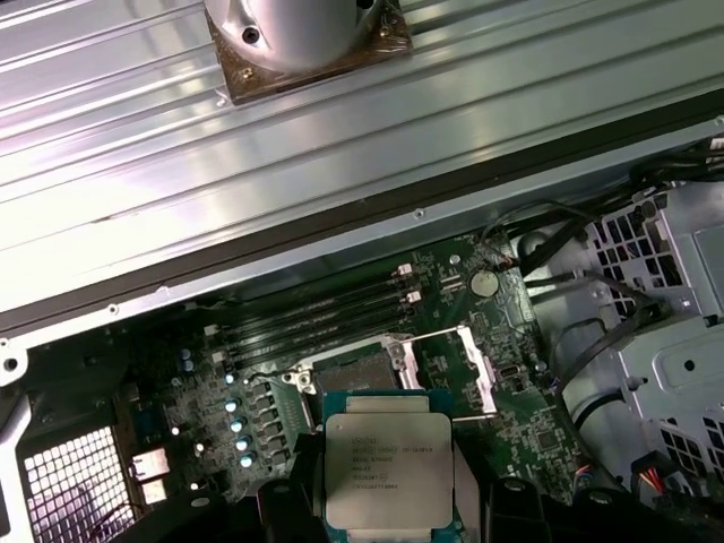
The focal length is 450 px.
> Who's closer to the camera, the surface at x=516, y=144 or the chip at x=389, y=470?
Pretty sure it's the chip at x=389, y=470.
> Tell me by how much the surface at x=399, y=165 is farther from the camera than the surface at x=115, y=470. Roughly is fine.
The surface at x=399, y=165 is farther by 8 centimeters.
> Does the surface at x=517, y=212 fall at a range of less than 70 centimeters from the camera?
Yes
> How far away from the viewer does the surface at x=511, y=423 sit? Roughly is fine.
Estimated at 33 centimeters.
